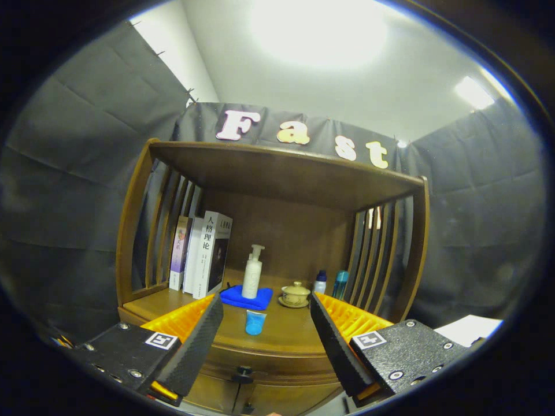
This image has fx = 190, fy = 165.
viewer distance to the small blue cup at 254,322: 0.303 m.
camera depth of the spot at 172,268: 0.426 m.
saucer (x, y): 293,304
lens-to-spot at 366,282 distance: 0.437 m.
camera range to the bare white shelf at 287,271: Not in this picture.
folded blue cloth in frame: Y.
